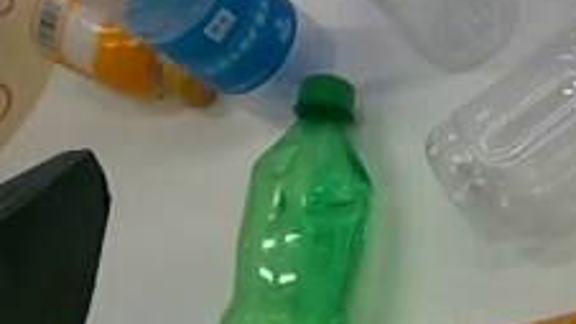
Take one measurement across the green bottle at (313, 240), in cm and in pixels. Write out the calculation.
Actual span ≈ 5.8 cm
Endpoints: (240, 230), (361, 247)
Span in the image = sqrt((361 - 240)^2 + (247 - 230)^2) = 122 px
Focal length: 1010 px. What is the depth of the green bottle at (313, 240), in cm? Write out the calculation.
Depth = focal length * actual span / span in the image = 1010 * 5.8 / 122 = 48.0 cm
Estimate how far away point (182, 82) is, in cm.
58.4
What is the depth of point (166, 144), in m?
0.595
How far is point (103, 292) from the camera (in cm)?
56.5
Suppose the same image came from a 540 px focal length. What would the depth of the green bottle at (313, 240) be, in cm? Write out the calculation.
Depth = focal length * actual span / span in the image = 540 * 5.8 / 122 = 25.7 cm
